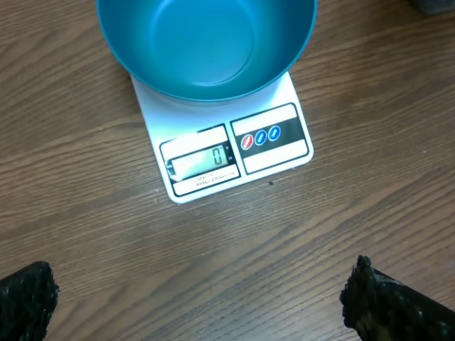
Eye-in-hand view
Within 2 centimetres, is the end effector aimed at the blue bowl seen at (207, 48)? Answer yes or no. No
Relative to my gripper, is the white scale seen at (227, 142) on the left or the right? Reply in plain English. From the hand's current position, the white scale is to the right.
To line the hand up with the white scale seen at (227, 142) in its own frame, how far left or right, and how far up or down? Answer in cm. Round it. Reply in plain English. In the gripper's frame, pointing the fingers straight at the white scale seen at (227, 142) calls for a shift of 2 centimetres right and 4 centimetres down.
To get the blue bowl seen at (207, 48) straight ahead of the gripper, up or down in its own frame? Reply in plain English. To aim directly at the blue bowl seen at (207, 48), the end effector must shift, in its own frame, up.
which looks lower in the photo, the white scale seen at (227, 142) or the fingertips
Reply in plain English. In the photo, the fingertips appear lower than the white scale seen at (227, 142).
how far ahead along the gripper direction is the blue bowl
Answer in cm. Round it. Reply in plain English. Only counting the approach direction, the blue bowl is forward of the fingertip plane by 25 centimetres.
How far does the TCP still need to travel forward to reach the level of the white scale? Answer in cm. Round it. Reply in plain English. Measured along the approach axis, the fingertips are short of the white scale by 21 centimetres.
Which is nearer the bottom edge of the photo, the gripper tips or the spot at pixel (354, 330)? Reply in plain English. The spot at pixel (354, 330) is nearer the bottom of the photo than the gripper tips.
